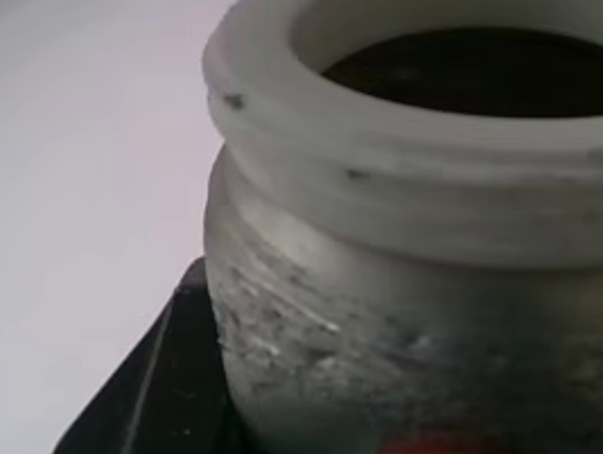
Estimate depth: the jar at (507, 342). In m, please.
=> 0.056 m
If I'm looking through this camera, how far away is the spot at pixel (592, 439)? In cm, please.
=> 5.8 cm
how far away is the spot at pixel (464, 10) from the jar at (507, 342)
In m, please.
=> 0.028 m
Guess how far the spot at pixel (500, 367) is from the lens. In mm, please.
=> 56 mm
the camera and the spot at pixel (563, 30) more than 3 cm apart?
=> Yes
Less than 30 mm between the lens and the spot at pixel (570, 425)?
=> No
